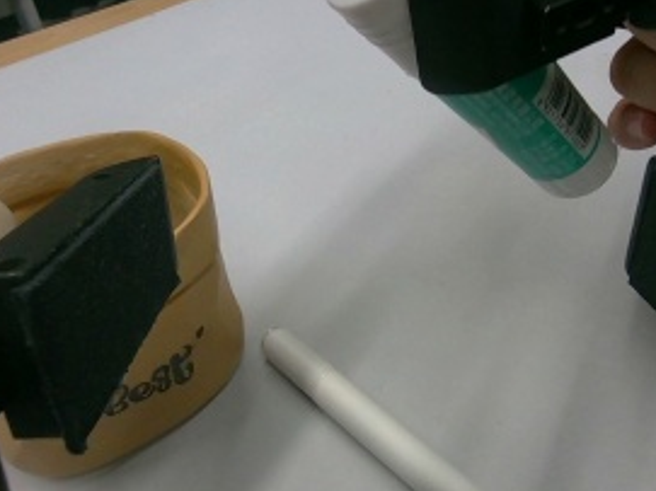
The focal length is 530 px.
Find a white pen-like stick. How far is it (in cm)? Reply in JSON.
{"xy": [361, 424], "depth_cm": 16.7}
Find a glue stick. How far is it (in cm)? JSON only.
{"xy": [543, 117], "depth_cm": 12.5}
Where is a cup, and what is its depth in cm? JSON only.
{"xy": [180, 356], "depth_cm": 15.4}
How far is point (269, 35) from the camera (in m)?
0.437
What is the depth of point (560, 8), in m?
0.089
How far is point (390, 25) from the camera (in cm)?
9.8
